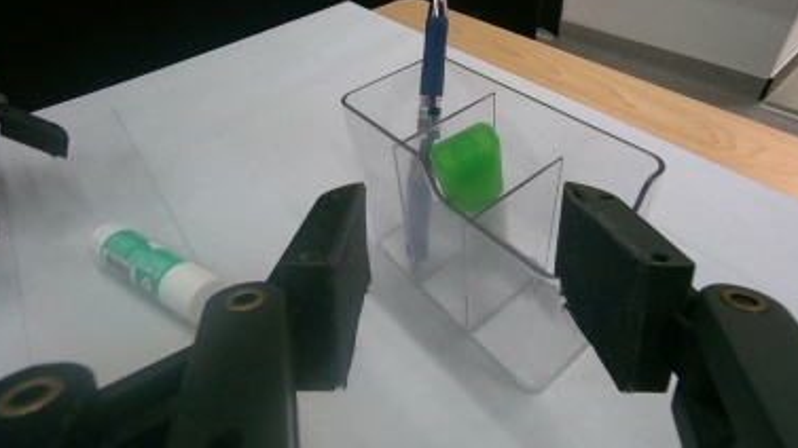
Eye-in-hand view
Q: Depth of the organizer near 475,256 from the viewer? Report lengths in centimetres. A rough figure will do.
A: ~18cm
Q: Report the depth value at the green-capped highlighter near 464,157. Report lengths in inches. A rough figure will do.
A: ~6in
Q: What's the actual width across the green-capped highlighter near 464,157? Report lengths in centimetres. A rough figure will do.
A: ~2cm
